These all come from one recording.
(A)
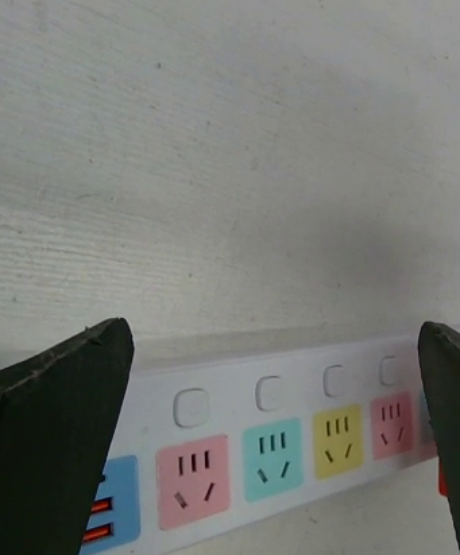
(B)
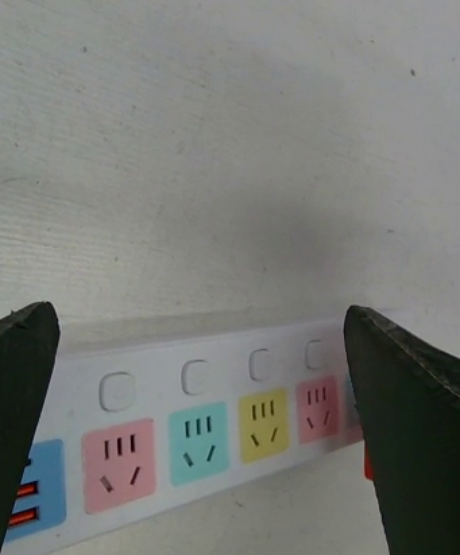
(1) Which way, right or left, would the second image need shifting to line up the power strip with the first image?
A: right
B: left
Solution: A
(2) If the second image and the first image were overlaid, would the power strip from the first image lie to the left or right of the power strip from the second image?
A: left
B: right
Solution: B
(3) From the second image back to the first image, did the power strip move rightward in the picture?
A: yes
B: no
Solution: A
